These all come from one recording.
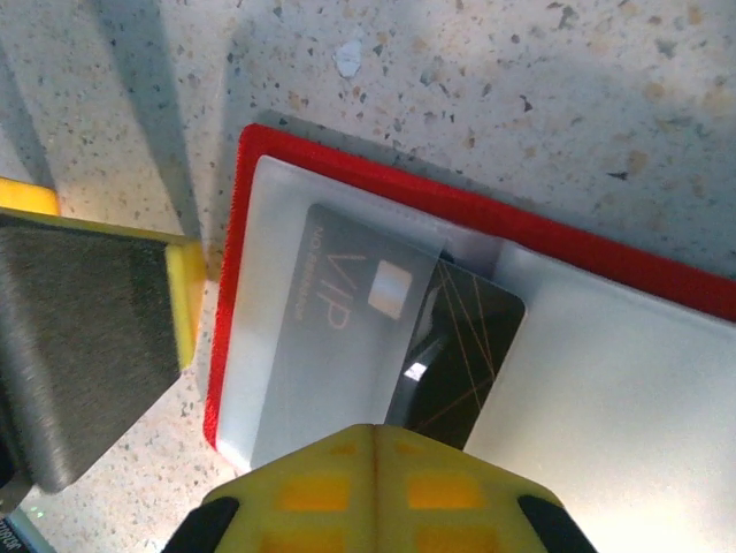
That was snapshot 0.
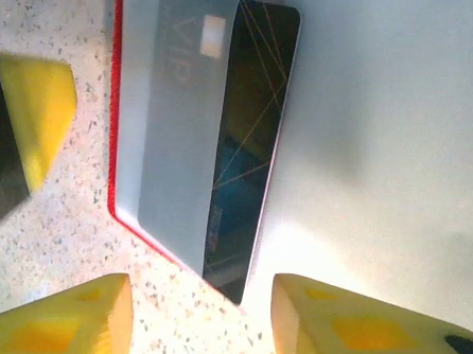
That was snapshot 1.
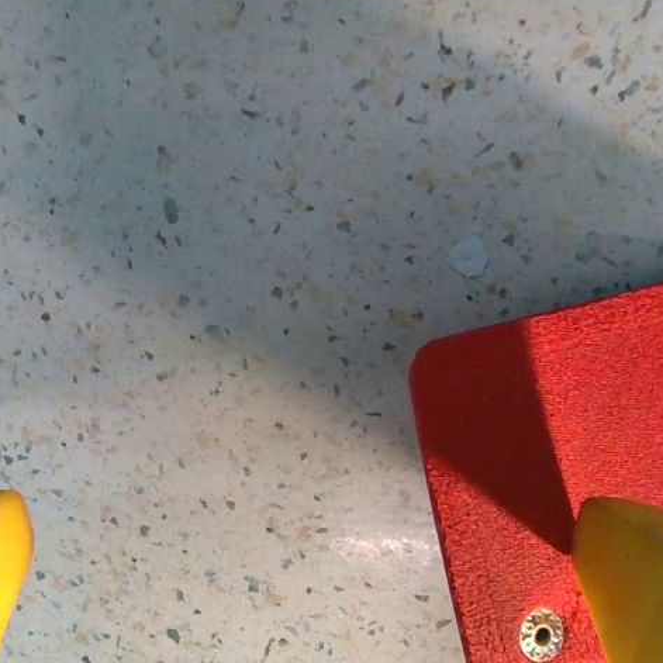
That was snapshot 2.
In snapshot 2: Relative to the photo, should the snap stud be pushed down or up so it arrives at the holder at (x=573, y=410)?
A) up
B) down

A

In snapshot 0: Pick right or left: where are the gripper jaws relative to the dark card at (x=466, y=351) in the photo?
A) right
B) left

B

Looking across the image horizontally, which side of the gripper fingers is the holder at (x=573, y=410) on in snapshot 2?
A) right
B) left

A

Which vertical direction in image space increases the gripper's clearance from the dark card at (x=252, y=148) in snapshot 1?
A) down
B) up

A

